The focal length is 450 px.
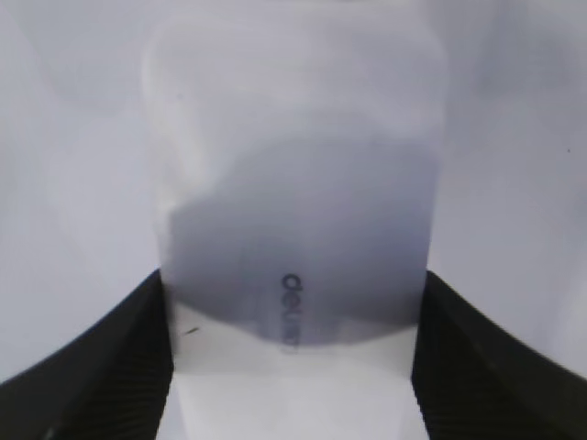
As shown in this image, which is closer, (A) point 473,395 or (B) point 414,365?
(A) point 473,395

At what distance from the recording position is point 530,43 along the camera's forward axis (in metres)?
0.318

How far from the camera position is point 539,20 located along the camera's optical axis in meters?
0.318

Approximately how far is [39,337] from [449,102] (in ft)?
1.011

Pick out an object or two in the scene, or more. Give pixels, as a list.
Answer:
- white block (294, 229)

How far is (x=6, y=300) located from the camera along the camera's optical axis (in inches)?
10.93

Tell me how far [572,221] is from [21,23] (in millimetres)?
390

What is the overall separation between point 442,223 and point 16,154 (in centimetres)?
27.9

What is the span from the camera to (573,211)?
0.331 meters

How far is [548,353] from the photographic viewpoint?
338mm

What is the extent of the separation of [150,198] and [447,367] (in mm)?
231

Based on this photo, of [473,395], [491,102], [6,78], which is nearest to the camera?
[473,395]

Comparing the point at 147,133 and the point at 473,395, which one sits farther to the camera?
the point at 147,133

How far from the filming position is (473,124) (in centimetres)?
31.6

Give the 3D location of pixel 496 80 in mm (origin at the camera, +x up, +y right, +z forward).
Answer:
(86, 140, 317)

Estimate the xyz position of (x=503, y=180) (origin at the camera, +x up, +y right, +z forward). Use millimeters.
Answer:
(16, 148, 322)

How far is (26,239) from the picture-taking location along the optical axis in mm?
277

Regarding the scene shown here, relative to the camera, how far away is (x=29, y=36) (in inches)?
10.69
